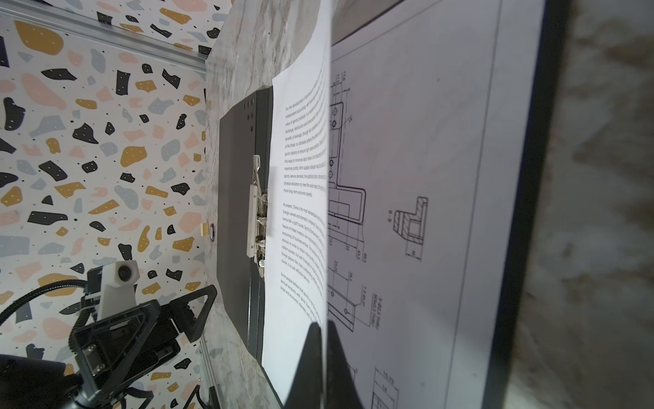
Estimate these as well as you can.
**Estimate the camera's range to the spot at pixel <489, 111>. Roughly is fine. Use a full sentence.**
Measured from the camera, the spot at pixel <489, 111> is 8 centimeters away.

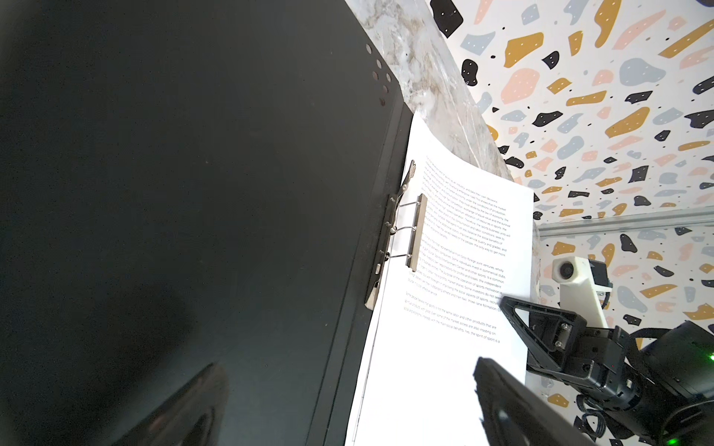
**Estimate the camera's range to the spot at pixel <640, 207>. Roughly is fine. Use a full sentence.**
Measured from the camera, the spot at pixel <640, 207> is 61 centimeters away.

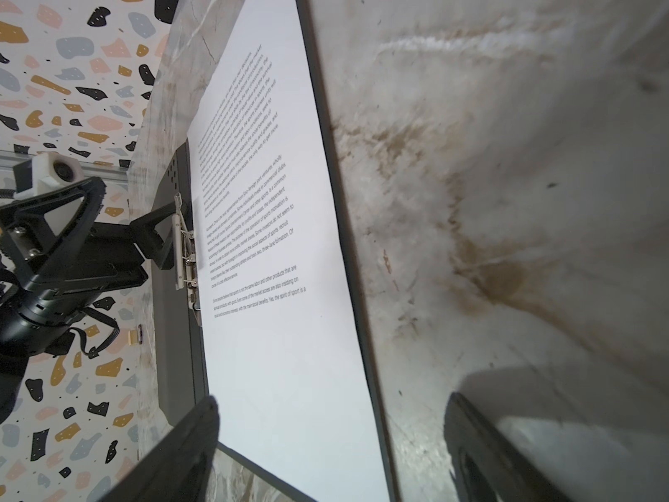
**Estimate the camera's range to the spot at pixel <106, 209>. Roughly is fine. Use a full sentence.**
Measured from the camera, the spot at pixel <106, 209> is 75 centimeters away.

